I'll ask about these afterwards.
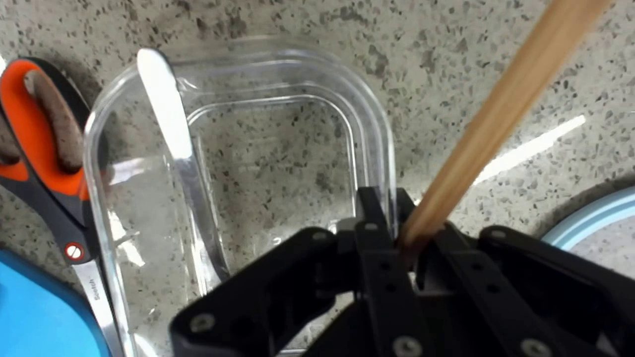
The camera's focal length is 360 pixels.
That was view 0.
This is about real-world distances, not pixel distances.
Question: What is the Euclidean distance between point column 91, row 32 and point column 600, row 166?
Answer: About 0.287m apart.

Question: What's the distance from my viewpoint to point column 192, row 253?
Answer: The depth is 0.220m.

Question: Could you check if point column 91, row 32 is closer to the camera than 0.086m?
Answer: no

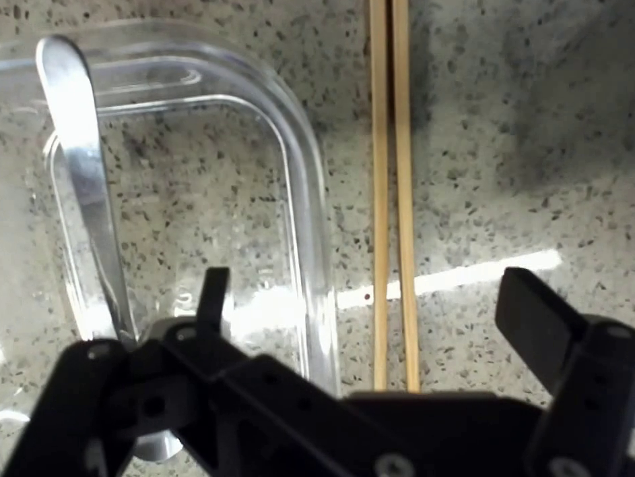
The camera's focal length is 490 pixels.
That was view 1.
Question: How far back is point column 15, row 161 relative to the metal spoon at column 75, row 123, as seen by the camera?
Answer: About 0.064m.

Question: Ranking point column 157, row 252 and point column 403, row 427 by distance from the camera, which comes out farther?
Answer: The farther one is point column 157, row 252.

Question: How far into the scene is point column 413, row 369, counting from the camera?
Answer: Roughly 0.221m.

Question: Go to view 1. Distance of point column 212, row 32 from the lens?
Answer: It's 0.180m away.

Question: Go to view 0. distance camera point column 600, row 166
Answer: It's 0.198m away.

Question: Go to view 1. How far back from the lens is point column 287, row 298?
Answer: The camera is 0.212m from point column 287, row 298.

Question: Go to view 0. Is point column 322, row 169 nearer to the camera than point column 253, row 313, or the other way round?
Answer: point column 253, row 313

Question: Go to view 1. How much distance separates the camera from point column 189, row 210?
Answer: Around 0.201m.

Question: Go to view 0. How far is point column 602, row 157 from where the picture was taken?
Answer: 0.197m or so.

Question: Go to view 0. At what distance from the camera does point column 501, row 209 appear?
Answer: 0.205m, roughly.

